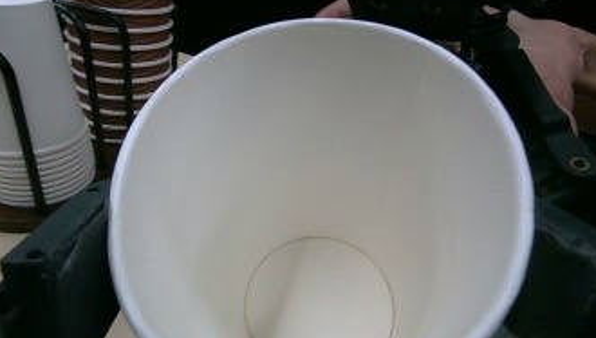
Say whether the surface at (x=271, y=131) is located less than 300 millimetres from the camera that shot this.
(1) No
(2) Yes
2

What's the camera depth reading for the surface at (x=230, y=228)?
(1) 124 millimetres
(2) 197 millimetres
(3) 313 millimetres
1

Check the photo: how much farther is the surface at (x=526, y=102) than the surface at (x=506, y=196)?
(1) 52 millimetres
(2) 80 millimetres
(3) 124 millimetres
2

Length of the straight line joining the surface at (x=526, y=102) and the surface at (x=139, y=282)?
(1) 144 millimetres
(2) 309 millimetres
1

